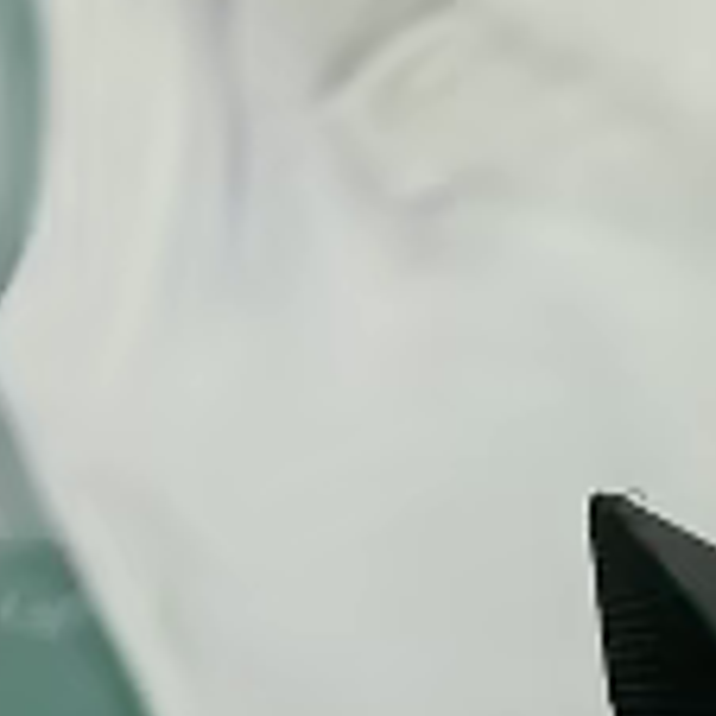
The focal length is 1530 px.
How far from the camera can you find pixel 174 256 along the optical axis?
328 millimetres

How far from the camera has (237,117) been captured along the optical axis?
0.33m

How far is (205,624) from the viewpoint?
35.6cm

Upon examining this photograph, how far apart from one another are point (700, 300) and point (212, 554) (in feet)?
0.44

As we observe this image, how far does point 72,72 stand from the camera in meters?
0.31

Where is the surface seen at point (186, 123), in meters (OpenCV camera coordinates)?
(-0.036, -0.049, 0.318)

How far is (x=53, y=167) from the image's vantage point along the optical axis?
0.31 meters

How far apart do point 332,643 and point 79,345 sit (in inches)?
3.93

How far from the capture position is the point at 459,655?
381 millimetres

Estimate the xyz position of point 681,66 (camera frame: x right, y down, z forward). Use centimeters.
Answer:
(7.5, -6.8, 35.6)

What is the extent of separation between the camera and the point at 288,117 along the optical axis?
0.33 meters

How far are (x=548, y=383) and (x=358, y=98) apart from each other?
86mm

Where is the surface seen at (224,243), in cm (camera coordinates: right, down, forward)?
(-2.9, -2.5, 33.3)

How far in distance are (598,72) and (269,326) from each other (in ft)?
0.31

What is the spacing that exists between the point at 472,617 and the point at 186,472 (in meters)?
0.08

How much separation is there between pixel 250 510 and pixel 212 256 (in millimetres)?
61

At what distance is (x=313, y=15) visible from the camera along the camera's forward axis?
0.32 metres

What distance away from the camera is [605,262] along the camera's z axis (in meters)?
0.36
